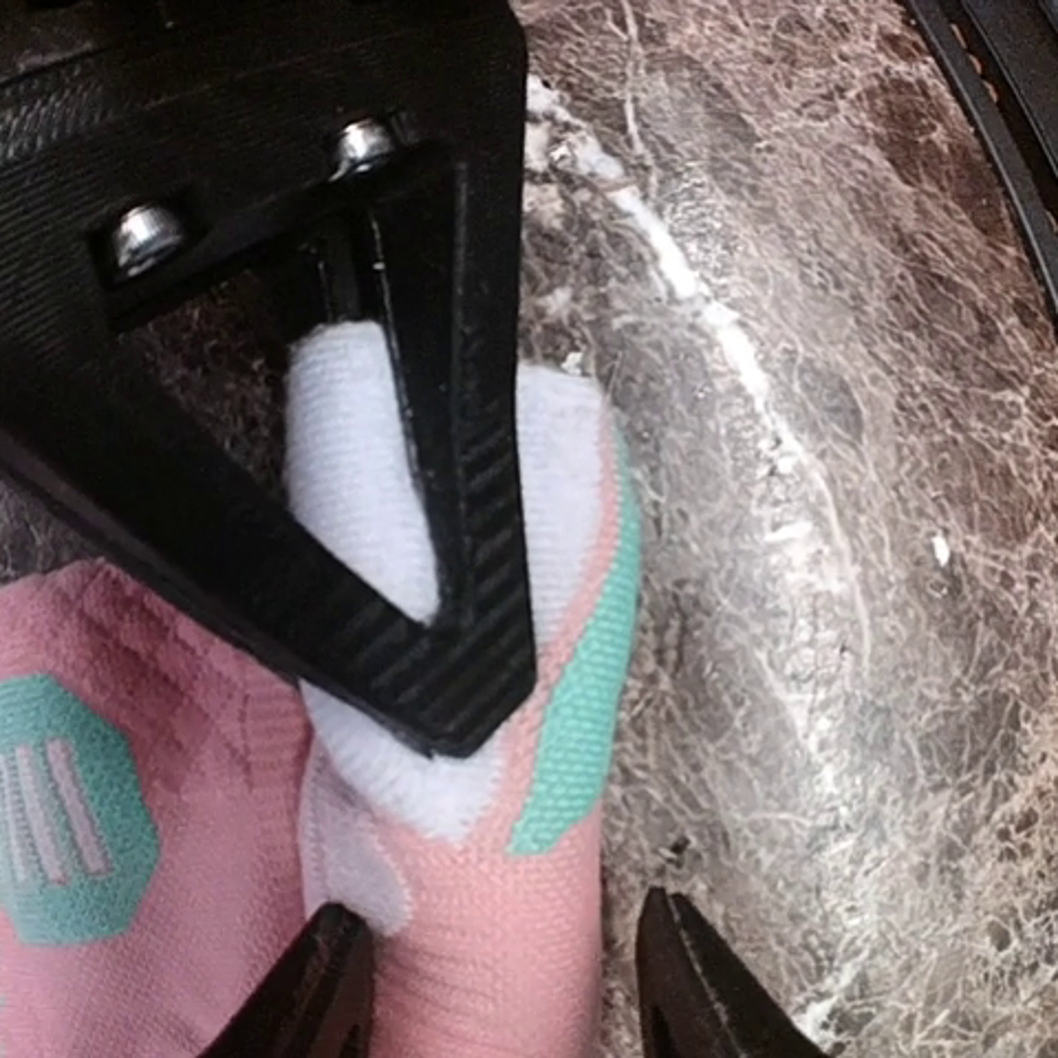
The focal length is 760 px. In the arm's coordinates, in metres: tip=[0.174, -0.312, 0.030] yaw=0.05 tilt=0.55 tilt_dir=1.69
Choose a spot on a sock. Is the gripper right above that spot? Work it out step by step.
Sock: pixel (466, 858)
Spot straight below the gripper: (507, 933)
Error right in the picture ≈ -0.003 m
Error up in the picture ≈ 0.015 m
Picture right, in the arm's axes = (cos(yaw), sin(yaw)) = (cos(0.05), sin(0.05)) = (0.999, 0.050)
Picture up, in the arm's axes = (-sin(yaw), cos(yaw)) = (-0.050, 0.999)
Move = error right × picture right + error up × picture up = -0.003 × (0.999, 0.050) + 0.015 × (-0.050, 0.999) = (-0.004, 0.015) m
New position = tip + move = (0.174, -0.312) + (-0.004, 0.015) = (0.170, -0.297) m
Distance to move = √((-0.004)² + 0.015²) = 0.016 m
Lined up (within 0.02 m)? 0.016 < 0.02, so yes
